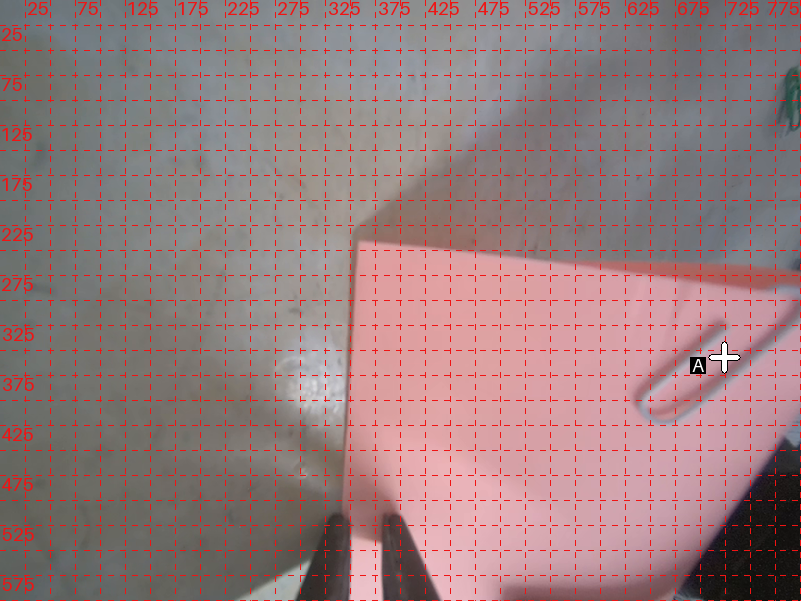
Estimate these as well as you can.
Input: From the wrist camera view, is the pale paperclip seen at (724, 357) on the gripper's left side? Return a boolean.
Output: False
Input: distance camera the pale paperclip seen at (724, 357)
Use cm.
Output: 8.2 centimetres.
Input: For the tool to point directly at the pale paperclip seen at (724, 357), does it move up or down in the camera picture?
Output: Up.
